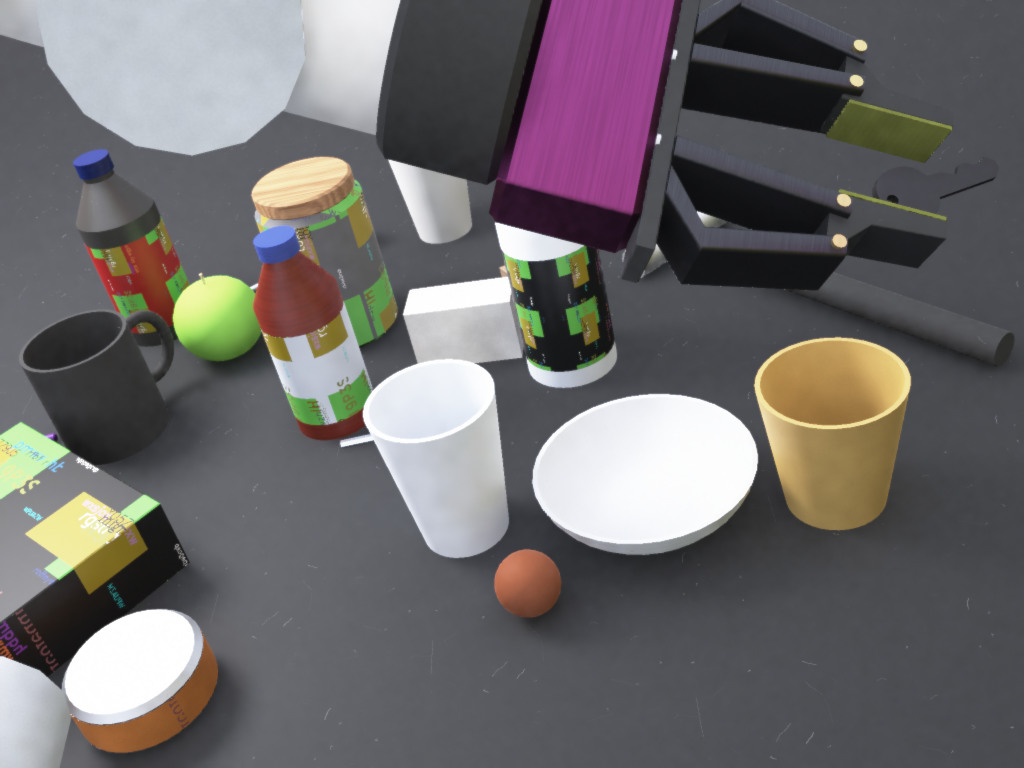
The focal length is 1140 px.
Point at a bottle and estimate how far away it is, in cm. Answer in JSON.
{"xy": [559, 307], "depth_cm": 81.9}
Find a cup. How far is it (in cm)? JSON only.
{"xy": [834, 457], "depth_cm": 64.5}
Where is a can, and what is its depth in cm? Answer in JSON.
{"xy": [140, 681], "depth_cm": 65.5}
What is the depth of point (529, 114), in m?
0.350
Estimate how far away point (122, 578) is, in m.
0.744
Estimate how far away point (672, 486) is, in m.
0.745
